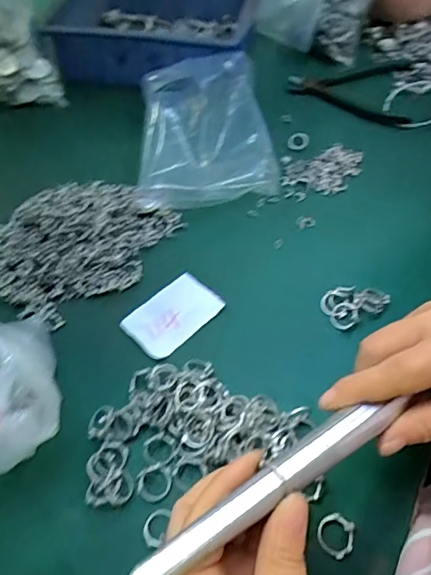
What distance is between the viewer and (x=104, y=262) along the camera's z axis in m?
0.411

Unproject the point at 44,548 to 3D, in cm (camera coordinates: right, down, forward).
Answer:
(-10.9, 16.7, 29.2)

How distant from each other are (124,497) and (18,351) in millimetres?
118

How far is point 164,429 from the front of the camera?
0.323 meters

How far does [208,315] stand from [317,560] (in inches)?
7.41

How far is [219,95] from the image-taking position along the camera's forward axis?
1.573 ft

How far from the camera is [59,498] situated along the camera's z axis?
0.306 metres

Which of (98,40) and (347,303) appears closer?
(347,303)

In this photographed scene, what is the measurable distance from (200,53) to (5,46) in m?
0.225

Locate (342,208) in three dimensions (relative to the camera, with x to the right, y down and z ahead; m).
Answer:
(0.122, -0.076, 0.438)

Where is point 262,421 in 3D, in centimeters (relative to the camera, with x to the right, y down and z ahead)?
(3.3, 9.2, 31.5)

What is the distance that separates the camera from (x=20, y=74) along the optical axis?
21.21 inches

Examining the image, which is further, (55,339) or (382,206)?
(382,206)

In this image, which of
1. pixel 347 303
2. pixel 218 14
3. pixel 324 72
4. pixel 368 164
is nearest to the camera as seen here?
pixel 347 303

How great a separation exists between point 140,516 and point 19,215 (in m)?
0.287

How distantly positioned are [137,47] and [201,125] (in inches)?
5.33

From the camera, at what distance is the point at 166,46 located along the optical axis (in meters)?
0.498

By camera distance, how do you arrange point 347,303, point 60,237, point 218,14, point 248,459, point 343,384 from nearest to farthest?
point 248,459
point 343,384
point 347,303
point 60,237
point 218,14

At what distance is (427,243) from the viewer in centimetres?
42.8

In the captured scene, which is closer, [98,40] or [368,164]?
[368,164]

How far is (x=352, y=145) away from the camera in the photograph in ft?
1.565

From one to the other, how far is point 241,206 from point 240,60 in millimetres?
163

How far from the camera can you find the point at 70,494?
30.7 cm
